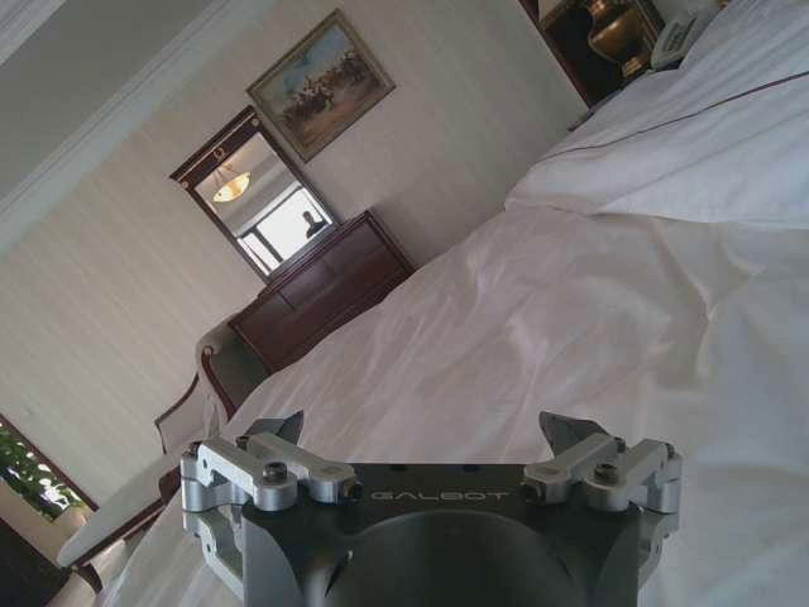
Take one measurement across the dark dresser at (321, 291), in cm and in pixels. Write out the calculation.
Actual size ~ 113.6 cm
Edges: (249, 346), (389, 240)
Size in pixels = sqrt((389 - 249)**2 + (346 - 240)**2) = 176 px
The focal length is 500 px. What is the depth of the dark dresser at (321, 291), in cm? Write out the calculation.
Depth = focal length * actual size / size in pixels = 500 * 113.6 / 176 = 322.7 cm
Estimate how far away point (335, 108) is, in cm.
331.5
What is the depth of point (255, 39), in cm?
322.3
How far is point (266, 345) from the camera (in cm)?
319.6
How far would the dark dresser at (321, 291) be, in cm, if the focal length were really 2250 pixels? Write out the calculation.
Depth = focal length * actual size / size in pixels = 2250 * 113.6 / 176 = 1452.3 cm
